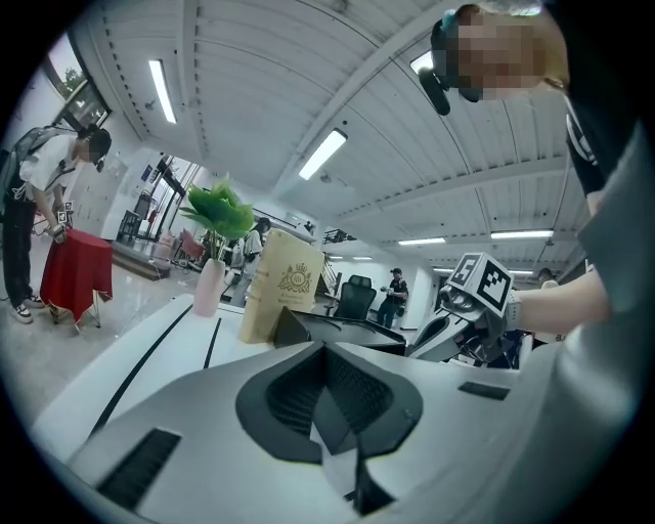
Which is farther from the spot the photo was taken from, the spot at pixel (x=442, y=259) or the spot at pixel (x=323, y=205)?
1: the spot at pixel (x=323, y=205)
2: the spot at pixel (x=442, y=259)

2

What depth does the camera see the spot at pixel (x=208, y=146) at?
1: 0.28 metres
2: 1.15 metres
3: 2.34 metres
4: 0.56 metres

3

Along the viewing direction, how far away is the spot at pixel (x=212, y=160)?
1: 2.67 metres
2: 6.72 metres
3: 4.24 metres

1

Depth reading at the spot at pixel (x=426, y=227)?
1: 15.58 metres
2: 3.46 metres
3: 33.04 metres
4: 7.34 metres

2

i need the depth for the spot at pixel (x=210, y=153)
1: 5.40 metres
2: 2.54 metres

2

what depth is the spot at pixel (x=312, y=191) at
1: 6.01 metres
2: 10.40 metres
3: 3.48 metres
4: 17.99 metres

3

